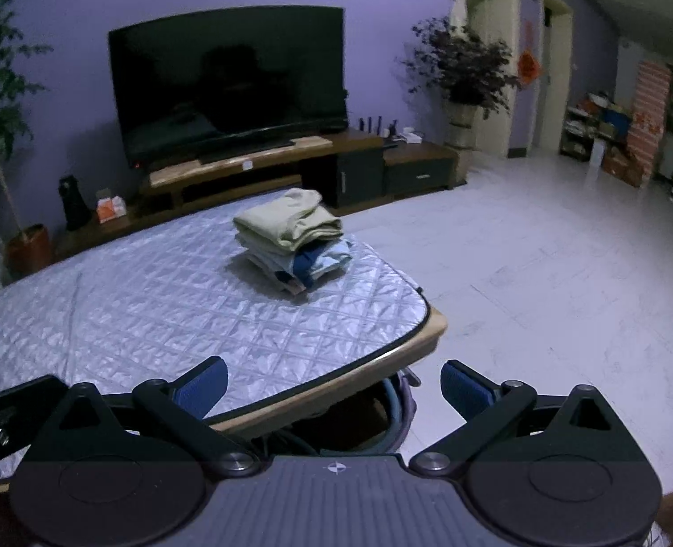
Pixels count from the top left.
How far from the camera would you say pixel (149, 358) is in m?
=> 0.48 m
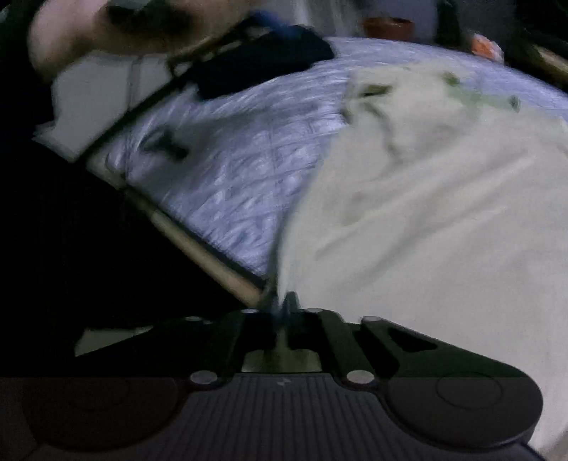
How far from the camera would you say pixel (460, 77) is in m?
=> 0.32 m
